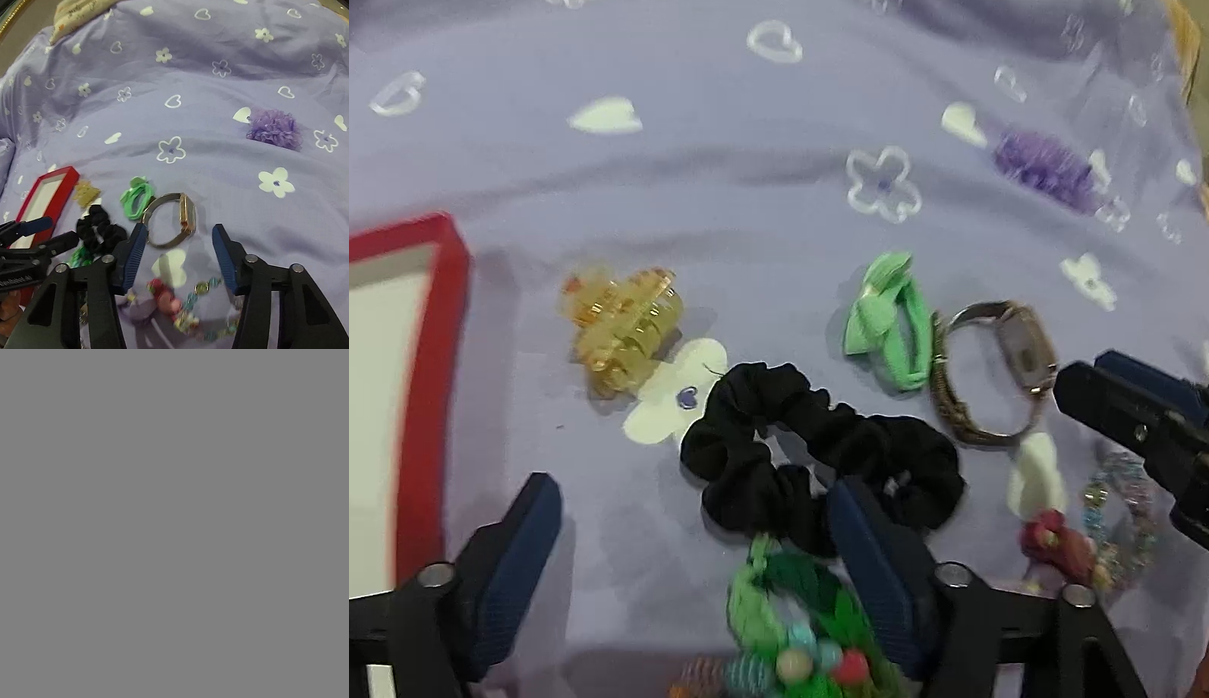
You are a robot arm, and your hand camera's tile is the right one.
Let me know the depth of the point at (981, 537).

15.1 centimetres.

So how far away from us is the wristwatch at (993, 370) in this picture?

Around 18.6 centimetres.

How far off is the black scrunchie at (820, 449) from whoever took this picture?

I'd say 14.0 centimetres.

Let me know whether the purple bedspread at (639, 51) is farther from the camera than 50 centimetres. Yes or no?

no

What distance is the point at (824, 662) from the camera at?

The depth is 10.8 centimetres.

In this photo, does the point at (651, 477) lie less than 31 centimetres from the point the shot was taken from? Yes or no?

yes

